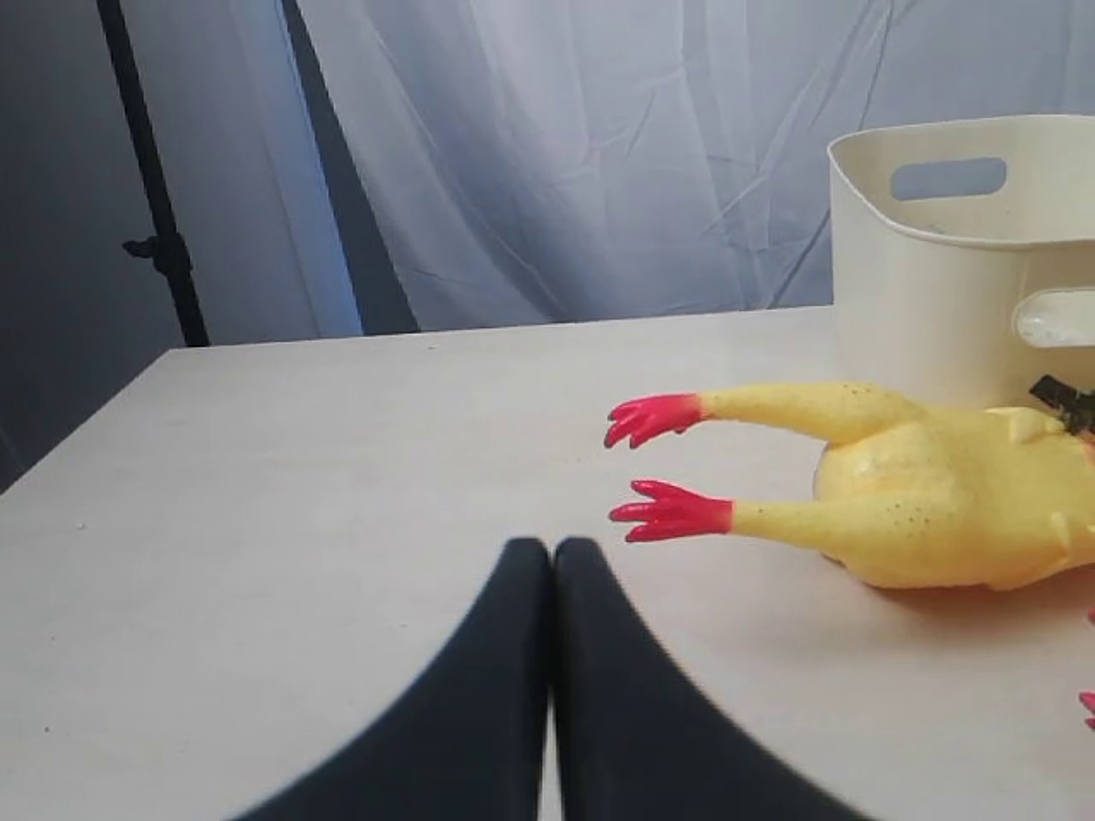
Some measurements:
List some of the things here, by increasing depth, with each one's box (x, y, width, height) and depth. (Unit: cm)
yellow rubber chicken: [606, 381, 489, 209]; 34.6 cm
white plastic bin: [828, 116, 267, 291]; 37.6 cm
black stand pole: [98, 0, 112, 347]; 81.2 cm
white plastic sheet: [298, 0, 797, 328]; 85.1 cm

